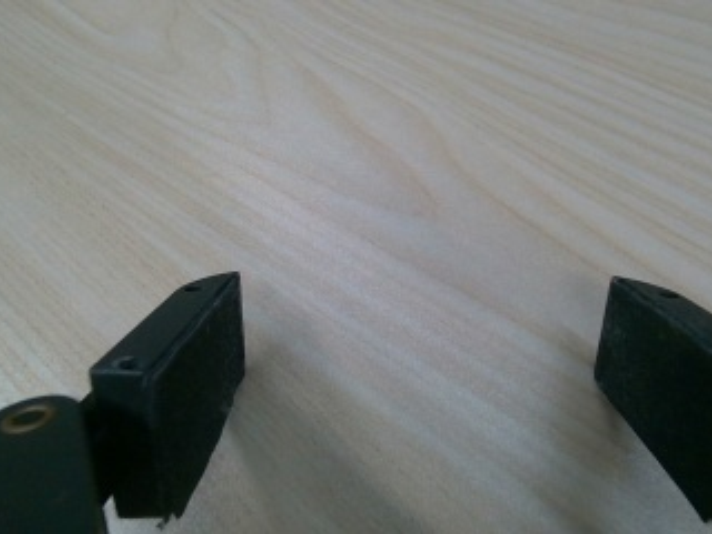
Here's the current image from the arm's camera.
the depth at the point at (18,334)?
a. 23.7 centimetres
b. 11.3 centimetres
c. 34.4 centimetres
d. 16.4 centimetres
Answer: b.
Report the depth value at the point at (317,265).
a. 11.9 centimetres
b. 43.0 centimetres
c. 6.2 centimetres
d. 22.6 centimetres
Answer: a.
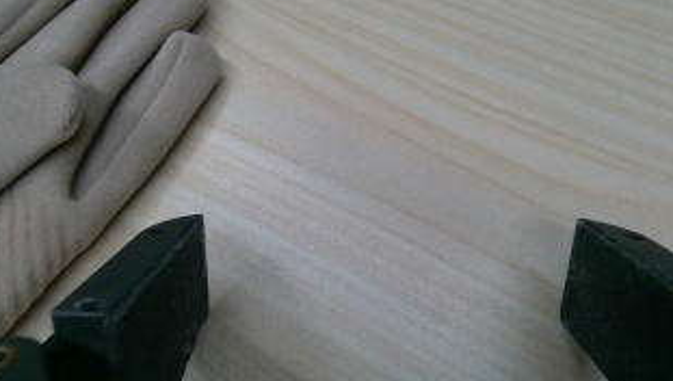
the depth at the point at (150,109)?
a. 12.6 centimetres
b. 6.6 centimetres
c. 24.0 centimetres
d. 3.5 centimetres
Answer: a.
Report the depth value at the point at (243,195).
a. 53.5 centimetres
b. 19.8 centimetres
c. 32.6 centimetres
d. 12.1 centimetres
Answer: d.
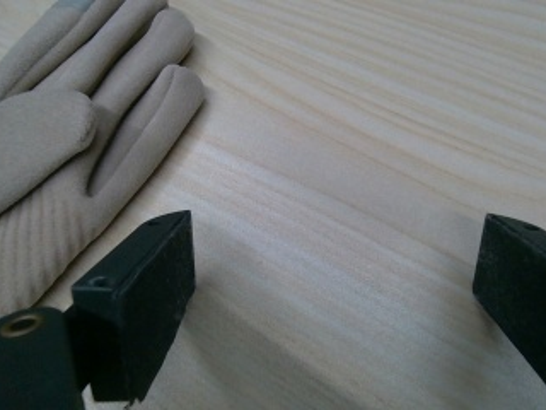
the depth at the point at (128,342)?
a. 10.7 centimetres
b. 6.4 centimetres
c. 3.8 centimetres
Answer: b.
Report the depth value at the point at (142,371).
a. 28.0 centimetres
b. 6.9 centimetres
c. 17.6 centimetres
d. 11.0 centimetres
Answer: b.
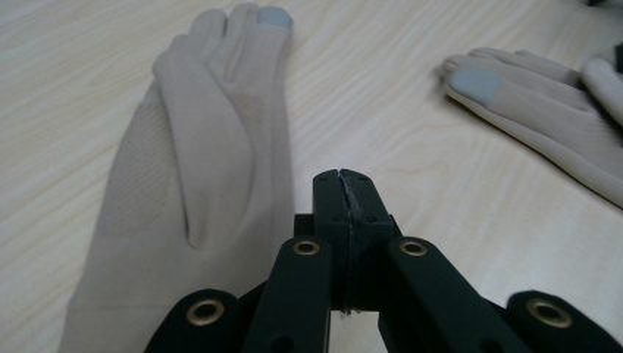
the depth at the point at (316,336)?
a. 4.8 centimetres
b. 2.4 centimetres
Answer: a.
Report the depth value at the point at (25,141).
a. 29.3 centimetres
b. 16.9 centimetres
Answer: b.
